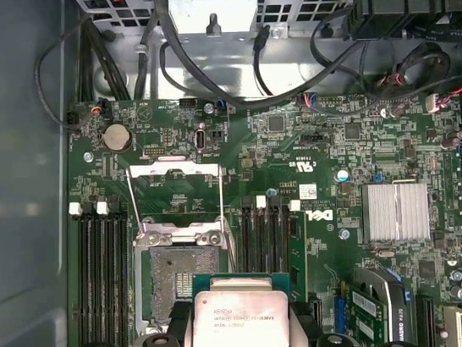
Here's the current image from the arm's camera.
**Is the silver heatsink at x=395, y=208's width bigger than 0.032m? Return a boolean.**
True

